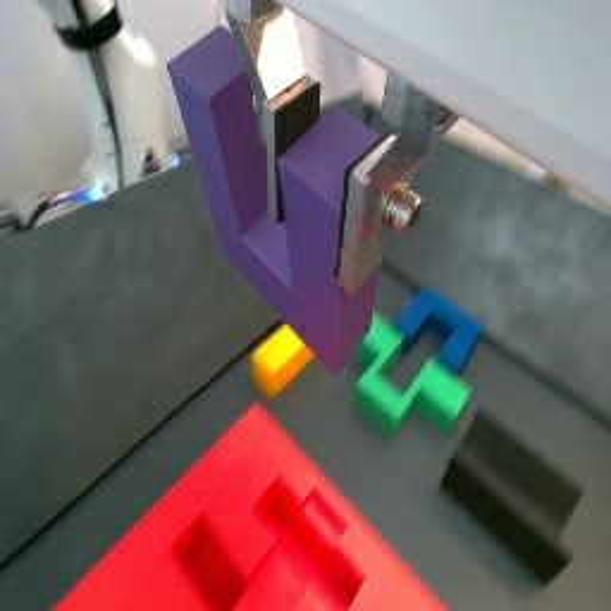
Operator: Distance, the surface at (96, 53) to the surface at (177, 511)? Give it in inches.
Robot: Just about 17.6 inches.
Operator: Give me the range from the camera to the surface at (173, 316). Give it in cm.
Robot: Maybe 46.2 centimetres.
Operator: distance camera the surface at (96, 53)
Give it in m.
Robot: Looks like 0.487 metres.
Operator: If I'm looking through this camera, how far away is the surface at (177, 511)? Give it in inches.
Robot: Depth: 13.1 inches.
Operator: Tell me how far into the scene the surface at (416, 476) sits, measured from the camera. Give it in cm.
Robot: Close to 43.6 centimetres.
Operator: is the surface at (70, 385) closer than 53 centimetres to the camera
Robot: yep
